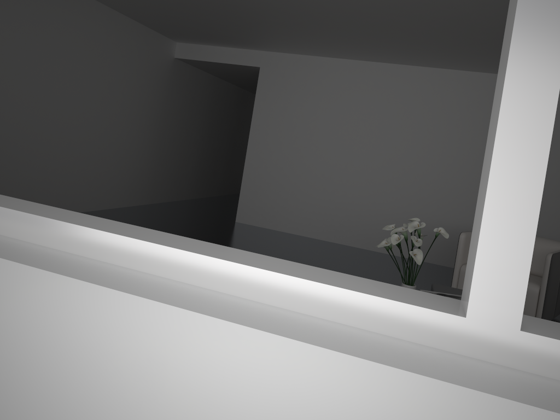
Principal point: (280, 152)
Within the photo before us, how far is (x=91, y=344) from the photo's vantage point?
4.39ft

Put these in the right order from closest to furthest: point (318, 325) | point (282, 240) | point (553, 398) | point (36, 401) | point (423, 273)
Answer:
point (553, 398), point (318, 325), point (36, 401), point (423, 273), point (282, 240)

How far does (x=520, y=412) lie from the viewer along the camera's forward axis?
40.4 inches

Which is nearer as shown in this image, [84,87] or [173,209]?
[84,87]

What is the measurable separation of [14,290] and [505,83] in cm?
142

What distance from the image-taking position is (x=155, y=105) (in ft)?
23.2

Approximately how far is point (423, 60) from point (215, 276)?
5.58m

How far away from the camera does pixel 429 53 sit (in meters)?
5.56

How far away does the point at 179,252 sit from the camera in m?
0.92

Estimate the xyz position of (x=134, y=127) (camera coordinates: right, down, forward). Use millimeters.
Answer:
(-2005, -339, 6649)

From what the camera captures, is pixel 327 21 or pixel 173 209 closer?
pixel 327 21

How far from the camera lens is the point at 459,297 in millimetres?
3322

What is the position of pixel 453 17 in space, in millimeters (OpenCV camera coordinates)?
(1495, -1161, 4159)

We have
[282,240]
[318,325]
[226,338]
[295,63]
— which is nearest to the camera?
[318,325]

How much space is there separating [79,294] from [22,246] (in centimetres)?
43

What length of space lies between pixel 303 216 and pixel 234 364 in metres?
5.49

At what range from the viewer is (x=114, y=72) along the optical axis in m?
6.04

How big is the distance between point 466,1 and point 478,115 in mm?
2666

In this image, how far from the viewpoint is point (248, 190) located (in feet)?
22.7

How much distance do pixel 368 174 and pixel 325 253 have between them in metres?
1.32

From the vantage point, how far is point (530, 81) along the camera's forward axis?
2.49 ft

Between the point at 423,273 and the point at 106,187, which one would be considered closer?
the point at 423,273

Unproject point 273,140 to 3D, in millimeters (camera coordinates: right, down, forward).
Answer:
(-89, -162, 6845)
